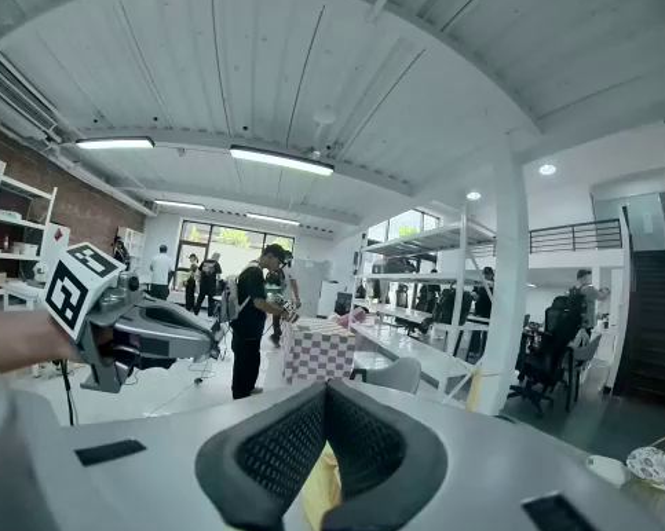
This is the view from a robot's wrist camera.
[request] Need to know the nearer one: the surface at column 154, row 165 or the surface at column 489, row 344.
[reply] The surface at column 489, row 344
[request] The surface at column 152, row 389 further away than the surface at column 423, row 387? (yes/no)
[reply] No
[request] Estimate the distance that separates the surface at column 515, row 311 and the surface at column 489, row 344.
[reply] 1.2 feet
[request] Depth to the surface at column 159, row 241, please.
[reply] 13.9 feet
